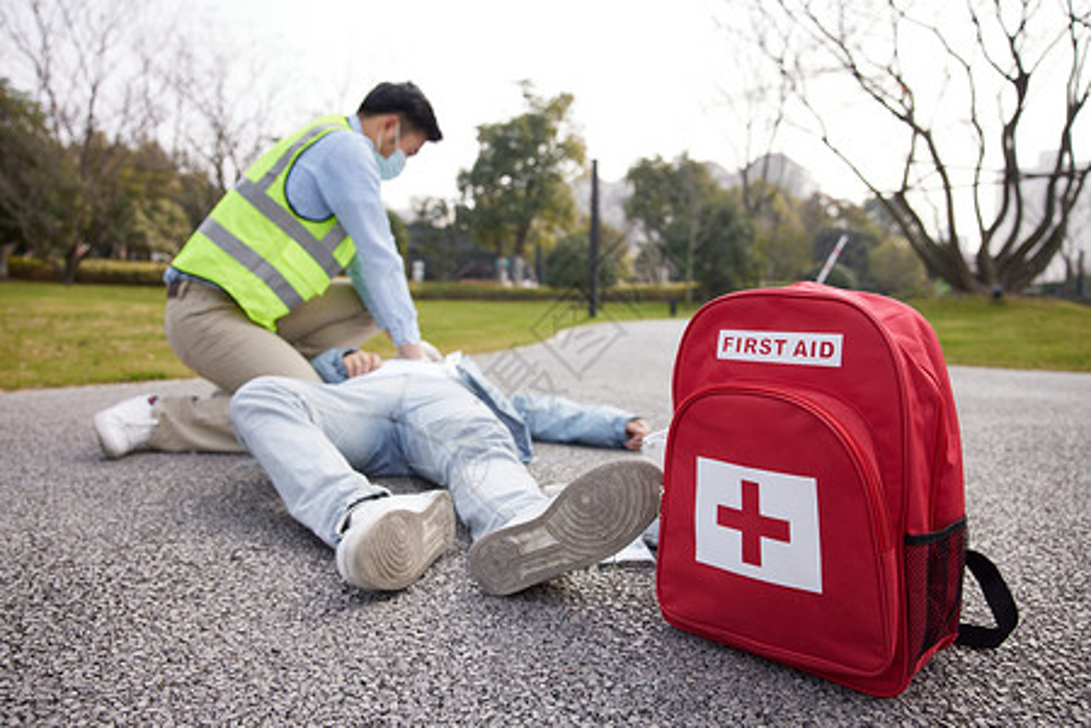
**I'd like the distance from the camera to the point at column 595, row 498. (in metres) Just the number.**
0.964

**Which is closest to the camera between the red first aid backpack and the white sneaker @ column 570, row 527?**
red first aid backpack

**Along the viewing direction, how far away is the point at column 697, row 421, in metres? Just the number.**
0.909

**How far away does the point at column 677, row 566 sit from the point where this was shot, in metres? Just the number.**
0.929

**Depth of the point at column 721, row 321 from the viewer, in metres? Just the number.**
0.929

